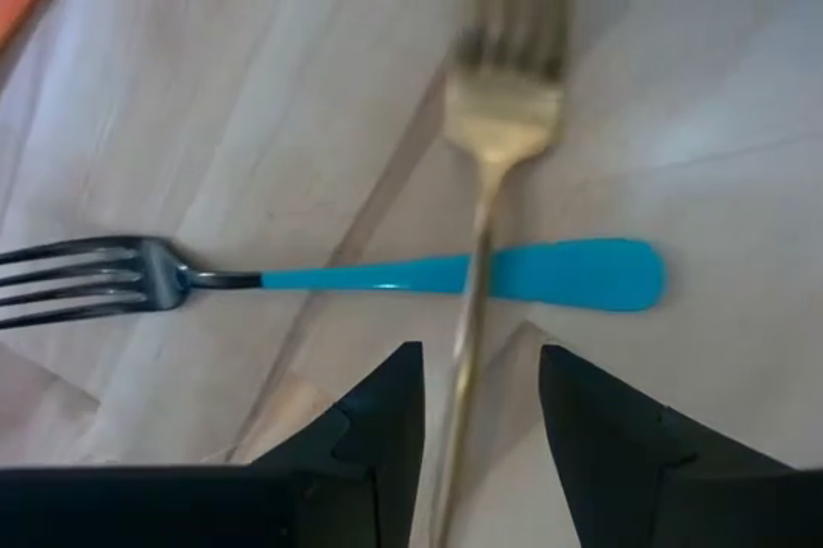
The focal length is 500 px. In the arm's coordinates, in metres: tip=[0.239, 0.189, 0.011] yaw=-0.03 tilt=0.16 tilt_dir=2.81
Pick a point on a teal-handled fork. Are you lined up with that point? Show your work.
Teal-handled fork: at (403, 277)
Going straight down, the gripper lands at: (489, 329)
Offset right in the picture ≈ -0.021 m
Offset up in the picture ≈ 0.014 m
Picture right, in the arm's axes = (cos(yaw), sin(yaw)) = (cos(-0.03), sin(-0.03)) = (1.000, -0.030)
Picture up, in the arm's axes = (-sin(yaw), cos(yaw)) = (0.030, 1.000)
Move = offset right × picture right + offset up × picture up = -0.021 × (1.000, -0.030) + 0.014 × (0.030, 1.000) = (-0.021, 0.015) m
New position = tip + move = (0.239, 0.189) + (-0.021, 0.015) = (0.218, 0.204) m
Length of the move = √((-0.021)² + 0.015²) = 0.026 m
Lined up (within 0.02 m)? 0.026 ≥ 0.02, so no
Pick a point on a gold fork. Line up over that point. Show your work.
Gold fork: at (483, 229)
Going straight down, the gripper lands at: (489, 329)
Offset right in the picture ≈ -0.002 m
Offset up in the picture ≈ 0.027 m
Picture right, in the arm's axes = (cos(yaw), sin(yaw)) = (cos(-0.03), sin(-0.03)) = (1.000, -0.030)
Picture up, in the arm's axes = (-sin(yaw), cos(yaw)) = (0.030, 1.000)
Move = offset right × picture right + offset up × picture up = -0.002 × (1.000, -0.030) + 0.027 × (0.030, 1.000) = (-0.001, 0.027) m
New position = tip + move = (0.239, 0.189) + (-0.001, 0.027) = (0.238, 0.216) m
Length of the move = √((-0.001)² + 0.027²) = 0.027 m
Lined up before moving (within 0.02 m)? 0.027 ≥ 0.02, so no
